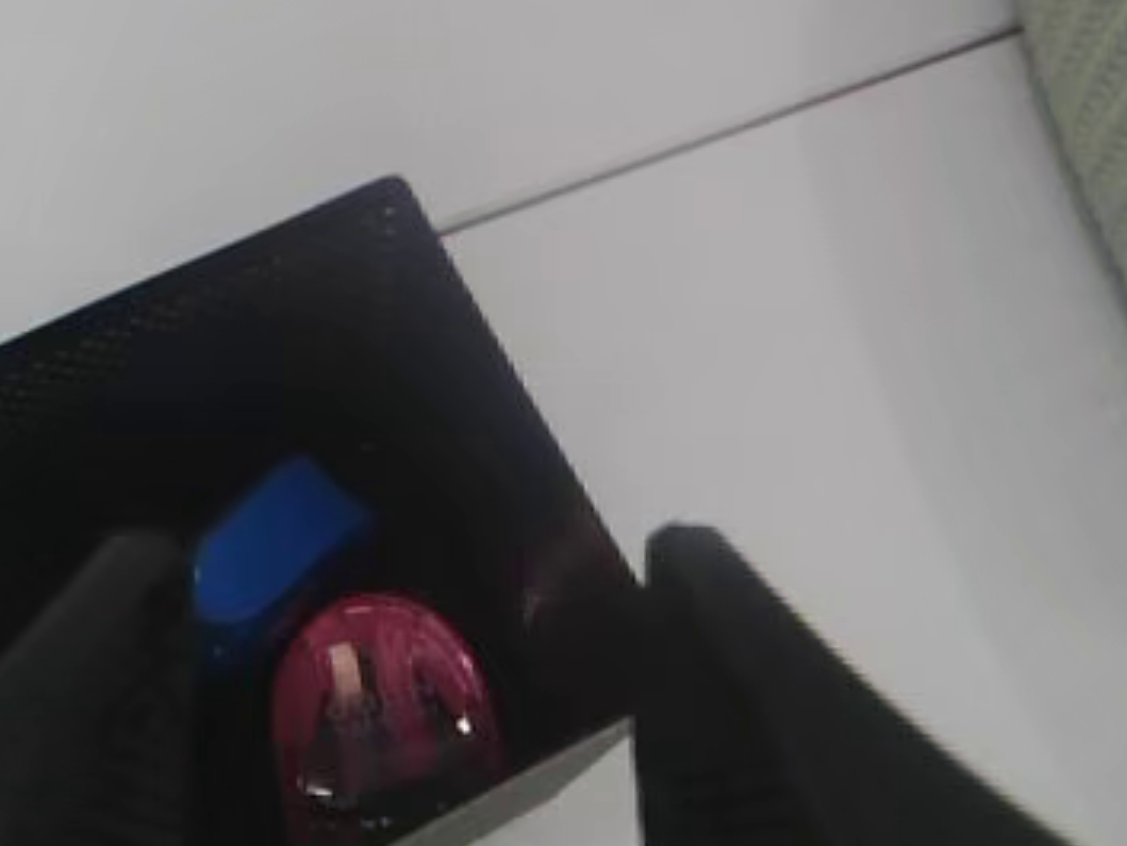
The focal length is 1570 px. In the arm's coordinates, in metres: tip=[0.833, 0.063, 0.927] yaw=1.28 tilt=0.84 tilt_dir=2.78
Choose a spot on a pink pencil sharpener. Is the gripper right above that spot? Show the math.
Pink pencil sharpener: at (381, 707)
Spot straight below the gripper: (369, 754)
Gap right in the picture ≈ 0.001 m
Gap up in the picture ≈ 0.004 m
Picture right, in the arm's axes = (cos(yaw), sin(yaw)) = (cos(1.28), sin(1.28)) = (0.287, 0.958)
Picture up, in the arm's axes = (-sin(yaw), cos(yaw)) = (-0.958, 0.287)
Move = gap right · picture right + gap up · picture up = 0.001 · (0.287, 0.958) + 0.004 · (-0.958, 0.287) = (-0.004, 0.002) m
Goal = tip + move = (0.833, 0.063) + (-0.004, 0.002) = (0.829, 0.065) m
Length of the move = √((-0.004)² + 0.002²) = 0.004 m
Lined up (within 0.02 m)? 0.004 < 0.02, so yes
